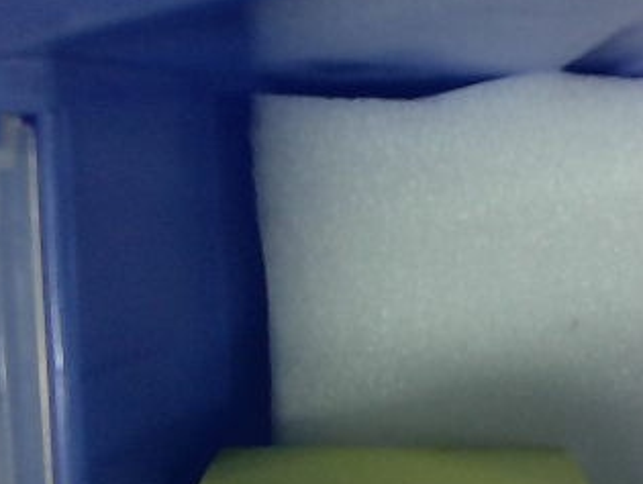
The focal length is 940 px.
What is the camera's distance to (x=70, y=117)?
12.8cm

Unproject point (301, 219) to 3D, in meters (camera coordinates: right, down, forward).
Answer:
(-0.004, -0.004, 0.168)

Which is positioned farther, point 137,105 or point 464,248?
point 464,248

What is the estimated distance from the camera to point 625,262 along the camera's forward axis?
0.163m

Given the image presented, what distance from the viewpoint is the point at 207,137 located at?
0.155 metres

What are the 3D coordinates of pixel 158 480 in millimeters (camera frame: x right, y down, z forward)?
(-25, 37, 146)

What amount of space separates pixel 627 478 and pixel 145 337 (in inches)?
3.54

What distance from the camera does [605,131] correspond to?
0.160 m

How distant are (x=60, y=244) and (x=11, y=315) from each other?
12mm

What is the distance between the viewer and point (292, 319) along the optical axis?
0.558 ft

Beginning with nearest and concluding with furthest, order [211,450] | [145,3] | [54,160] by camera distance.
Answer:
[145,3]
[54,160]
[211,450]

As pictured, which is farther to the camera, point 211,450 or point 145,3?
point 211,450

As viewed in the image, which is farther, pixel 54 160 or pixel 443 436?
pixel 443 436

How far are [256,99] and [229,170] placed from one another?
0.014 meters

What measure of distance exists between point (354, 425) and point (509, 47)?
0.077 metres

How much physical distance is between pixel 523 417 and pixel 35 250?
0.296ft

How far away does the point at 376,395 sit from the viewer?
0.560 feet

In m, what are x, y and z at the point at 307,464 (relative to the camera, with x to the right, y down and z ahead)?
(-0.002, 0.036, 0.154)

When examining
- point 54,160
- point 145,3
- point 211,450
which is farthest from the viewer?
point 211,450

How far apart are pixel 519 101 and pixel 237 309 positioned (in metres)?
0.060

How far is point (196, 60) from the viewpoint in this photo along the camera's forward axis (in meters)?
0.132

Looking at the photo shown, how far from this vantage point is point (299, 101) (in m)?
0.165

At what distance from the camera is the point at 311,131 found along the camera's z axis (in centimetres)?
16.5
